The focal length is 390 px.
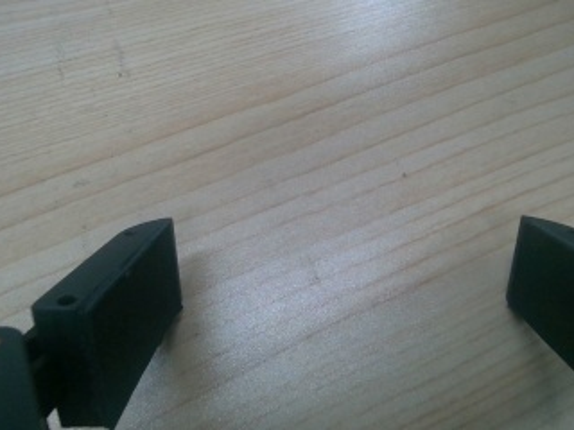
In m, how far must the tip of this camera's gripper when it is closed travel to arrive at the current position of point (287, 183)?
0.02

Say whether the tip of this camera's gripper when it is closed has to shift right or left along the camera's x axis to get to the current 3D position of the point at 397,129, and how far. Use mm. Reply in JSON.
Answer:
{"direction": "right", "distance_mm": 22}

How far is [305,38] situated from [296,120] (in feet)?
0.13

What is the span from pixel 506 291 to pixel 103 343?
0.10 m

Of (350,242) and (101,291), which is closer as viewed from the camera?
(101,291)

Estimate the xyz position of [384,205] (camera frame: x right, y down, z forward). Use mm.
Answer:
(29, -3, 113)

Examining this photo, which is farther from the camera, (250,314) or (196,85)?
(196,85)

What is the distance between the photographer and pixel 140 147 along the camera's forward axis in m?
0.12

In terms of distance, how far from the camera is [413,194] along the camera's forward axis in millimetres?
114

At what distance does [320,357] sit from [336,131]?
0.07m

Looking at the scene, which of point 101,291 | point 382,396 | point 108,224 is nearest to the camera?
point 101,291

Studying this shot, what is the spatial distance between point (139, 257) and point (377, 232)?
0.06 meters

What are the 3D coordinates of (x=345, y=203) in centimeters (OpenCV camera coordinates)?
(1.7, -0.3, 11.3)

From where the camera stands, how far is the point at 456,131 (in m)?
0.12

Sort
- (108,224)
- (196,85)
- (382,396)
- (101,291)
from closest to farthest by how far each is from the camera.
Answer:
(101,291)
(382,396)
(108,224)
(196,85)

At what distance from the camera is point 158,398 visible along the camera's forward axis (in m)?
0.09

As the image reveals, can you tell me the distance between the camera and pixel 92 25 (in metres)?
0.15

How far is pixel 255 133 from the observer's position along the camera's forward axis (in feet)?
0.41

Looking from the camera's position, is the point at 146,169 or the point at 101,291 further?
the point at 146,169

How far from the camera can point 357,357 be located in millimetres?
95

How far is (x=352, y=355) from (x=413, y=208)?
45mm

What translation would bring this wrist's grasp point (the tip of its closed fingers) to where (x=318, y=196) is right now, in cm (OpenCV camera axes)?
(-0.5, -1.3, 0.2)

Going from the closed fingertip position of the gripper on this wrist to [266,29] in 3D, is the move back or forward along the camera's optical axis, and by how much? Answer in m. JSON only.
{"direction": "forward", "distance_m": 0.033}

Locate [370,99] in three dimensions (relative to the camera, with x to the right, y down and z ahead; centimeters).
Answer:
(2.8, -3.9, 13.0)

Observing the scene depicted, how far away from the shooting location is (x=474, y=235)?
108 millimetres

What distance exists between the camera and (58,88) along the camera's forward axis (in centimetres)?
13.6

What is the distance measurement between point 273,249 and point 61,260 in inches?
2.29
